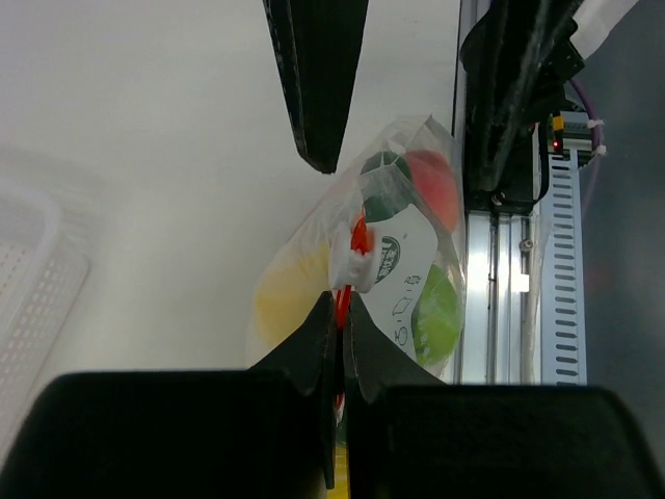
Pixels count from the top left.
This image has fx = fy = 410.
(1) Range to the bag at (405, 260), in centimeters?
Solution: Depth: 15.9 cm.
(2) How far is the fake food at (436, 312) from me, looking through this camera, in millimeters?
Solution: Looks like 216 mm.
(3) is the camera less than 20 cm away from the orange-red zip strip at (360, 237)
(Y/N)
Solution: Y
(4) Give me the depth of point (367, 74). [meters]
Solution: Depth: 0.480 m.
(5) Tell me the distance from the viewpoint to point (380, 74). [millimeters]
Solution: Close to 479 mm.
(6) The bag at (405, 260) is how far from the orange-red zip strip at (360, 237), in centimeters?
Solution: Approximately 6.7 cm.
